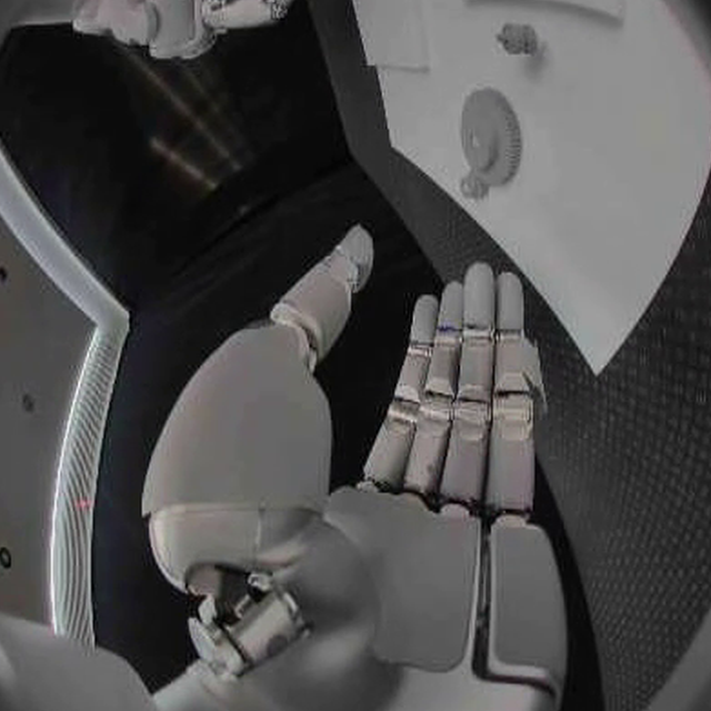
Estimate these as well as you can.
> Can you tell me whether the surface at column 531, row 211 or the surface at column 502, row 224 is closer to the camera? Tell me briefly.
The surface at column 531, row 211 is the nearer one.
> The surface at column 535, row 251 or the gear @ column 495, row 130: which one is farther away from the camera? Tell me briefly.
The surface at column 535, row 251 sits farther back.
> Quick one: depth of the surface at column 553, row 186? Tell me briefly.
0.114 m or so.
